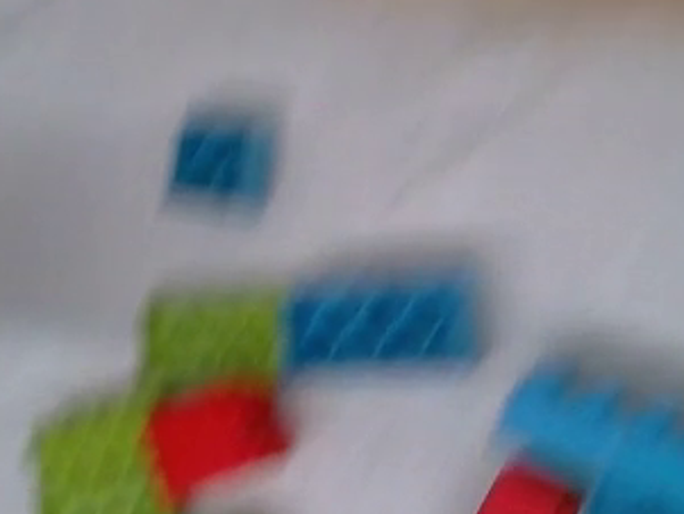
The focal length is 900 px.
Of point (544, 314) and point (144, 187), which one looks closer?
point (544, 314)

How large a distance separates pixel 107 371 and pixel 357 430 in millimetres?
112

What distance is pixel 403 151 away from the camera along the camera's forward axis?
32.1cm

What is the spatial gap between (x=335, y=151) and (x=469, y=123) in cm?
5.0

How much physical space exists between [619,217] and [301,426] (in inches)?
5.20

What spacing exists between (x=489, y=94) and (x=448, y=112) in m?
0.015

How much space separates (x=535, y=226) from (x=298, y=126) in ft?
0.316

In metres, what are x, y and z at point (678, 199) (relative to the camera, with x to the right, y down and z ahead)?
(0.104, -0.018, 0.285)

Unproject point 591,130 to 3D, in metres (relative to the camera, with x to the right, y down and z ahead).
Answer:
(0.081, -0.041, 0.297)

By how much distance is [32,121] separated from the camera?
1.274 feet

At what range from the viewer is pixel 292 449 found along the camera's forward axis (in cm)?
32.6

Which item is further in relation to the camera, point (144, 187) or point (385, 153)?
point (144, 187)

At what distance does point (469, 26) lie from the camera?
1.036ft

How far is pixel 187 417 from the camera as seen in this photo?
309mm

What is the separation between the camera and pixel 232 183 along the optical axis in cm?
32.1

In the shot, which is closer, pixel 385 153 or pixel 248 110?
pixel 385 153

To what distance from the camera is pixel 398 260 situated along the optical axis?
1.043 feet

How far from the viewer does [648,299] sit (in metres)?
0.285

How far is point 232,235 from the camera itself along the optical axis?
0.344 metres

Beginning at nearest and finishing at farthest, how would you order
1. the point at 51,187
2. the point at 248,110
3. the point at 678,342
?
the point at 678,342 < the point at 248,110 < the point at 51,187

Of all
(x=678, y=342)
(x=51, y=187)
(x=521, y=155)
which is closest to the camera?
(x=678, y=342)

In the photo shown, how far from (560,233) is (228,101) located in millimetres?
138

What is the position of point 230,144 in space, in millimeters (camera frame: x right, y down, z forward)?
(-40, -41, 323)
